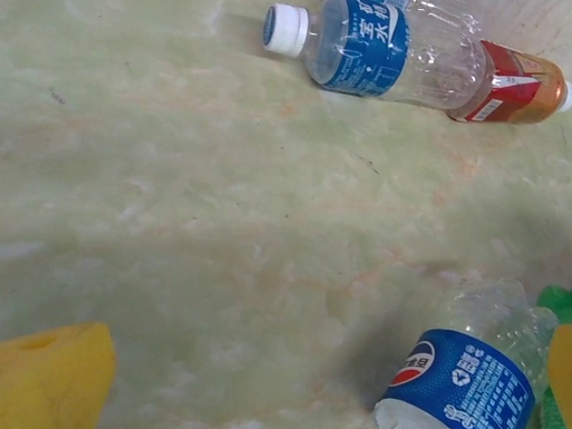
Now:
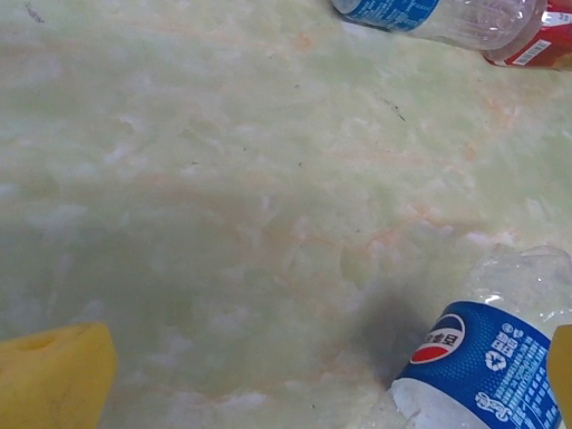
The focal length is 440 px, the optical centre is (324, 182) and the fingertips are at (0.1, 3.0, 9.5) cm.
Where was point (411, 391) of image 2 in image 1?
[390, 409]
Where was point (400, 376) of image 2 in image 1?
[381, 398]
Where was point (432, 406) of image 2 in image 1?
[407, 419]
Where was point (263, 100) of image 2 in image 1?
[253, 161]
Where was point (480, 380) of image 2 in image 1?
[448, 394]
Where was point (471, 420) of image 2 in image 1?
out of view
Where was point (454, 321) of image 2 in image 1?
[426, 347]
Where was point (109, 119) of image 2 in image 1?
[121, 183]
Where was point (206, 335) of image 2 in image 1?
[208, 370]
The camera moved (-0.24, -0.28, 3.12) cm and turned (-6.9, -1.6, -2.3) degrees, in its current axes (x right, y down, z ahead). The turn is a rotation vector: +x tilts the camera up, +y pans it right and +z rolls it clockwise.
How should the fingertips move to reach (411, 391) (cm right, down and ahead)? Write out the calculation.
Same point in image 1: (390, 409)
Lens distortion: small
Corrected for the turn = (390, 409) rotated by (6.9, 1.6, 2.3) degrees = (391, 349)
Shift in y = 349 - 391 = -42 px
Pixels from centre = 349 - 182 = 167 px
Depth = (focal length * move down - pixels from centre * move ahead) / shift = (440 * (-0.28) - 167 * 3.12) / (-42) = (-123.2 - 521.04) / (-42) = -644.24 / (-42) = 15.3 cm
Right of the camera: about 3.1 cm
Down from the camera: about 7.4 cm
Offset = (right, down, depth) - fingertips = (3.1, 7.4, 15.3) - (0.1, 3.0, 9.5) = (3.0, 4.4, 5.8) cm
If I closed now, would that point be between the fingertips? no
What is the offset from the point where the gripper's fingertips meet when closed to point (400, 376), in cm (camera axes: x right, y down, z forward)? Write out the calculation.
Same point in image 1: (381, 398)
Lens distortion: small
Corrected for the turn = (381, 398) rotated by (6.9, 1.6, 2.3) degrees = (383, 338)
Shift in y = 338 - 376 = -38 px
Pixels from centre = 338 - 182 = 156 px
Depth = (focal length * move down - pixels from centre * move ahead) / shift = (440 * (-0.28) - 156 * 3.12) / (-38) = (-123.2 - 486.72) / (-38) = -609.92 / (-38) = 16.1 cm
Right of the camera = (x - centre x) * depth / focal length = (400 - 324) * 16.1 / 440 = 2.8 cm
Down from the camera = (y - centre y) * depth / focal length = (376 - 182) * 16.1 / 440 = 7.1 cm
Offset = (right, down, depth) - fingertips = (2.8, 7.1, 16.1) - (0.1, 3.0, 9.5) = (2.7, 4.1, 6.6) cm
If I closed now, would that point be between the fingertips? no
